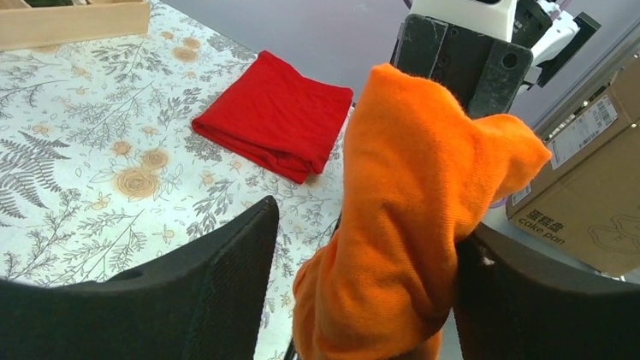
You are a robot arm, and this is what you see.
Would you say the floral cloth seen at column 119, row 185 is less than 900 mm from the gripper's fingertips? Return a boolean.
true
